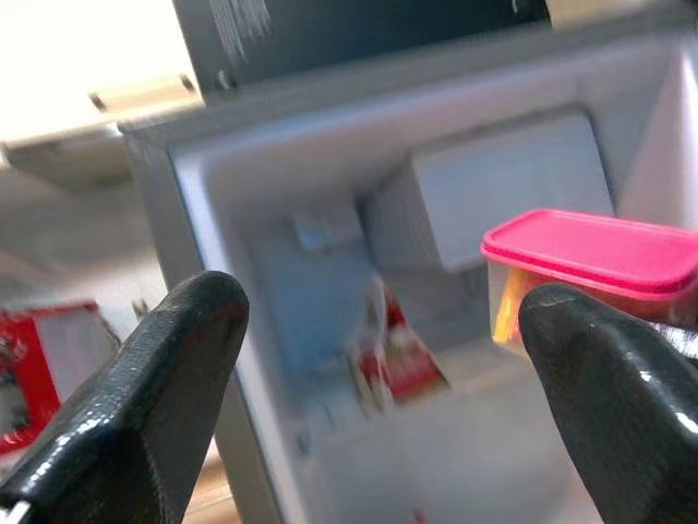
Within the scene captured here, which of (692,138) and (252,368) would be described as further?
(692,138)

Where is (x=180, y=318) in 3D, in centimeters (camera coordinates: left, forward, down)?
(2.8, 7.2, 0.9)

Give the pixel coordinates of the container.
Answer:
(593, 257)

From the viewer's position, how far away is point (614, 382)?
0.068m

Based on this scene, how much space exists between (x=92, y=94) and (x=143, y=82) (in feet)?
0.310

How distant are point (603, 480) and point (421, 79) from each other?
244mm

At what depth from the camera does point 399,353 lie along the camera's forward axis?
1.155 ft

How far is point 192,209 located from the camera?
0.801 feet

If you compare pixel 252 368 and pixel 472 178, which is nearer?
pixel 252 368

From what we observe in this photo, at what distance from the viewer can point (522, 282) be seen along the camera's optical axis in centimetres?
17.1

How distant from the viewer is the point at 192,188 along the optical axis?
0.242 m

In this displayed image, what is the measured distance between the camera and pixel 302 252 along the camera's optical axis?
1.811ft

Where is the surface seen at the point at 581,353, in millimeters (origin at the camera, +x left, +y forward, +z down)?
(-41, 77, 16)

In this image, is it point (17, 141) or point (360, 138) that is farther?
point (17, 141)

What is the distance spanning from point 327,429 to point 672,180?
0.335 m

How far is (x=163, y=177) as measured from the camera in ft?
0.748

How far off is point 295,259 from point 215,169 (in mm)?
302

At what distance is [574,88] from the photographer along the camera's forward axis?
12.64 inches
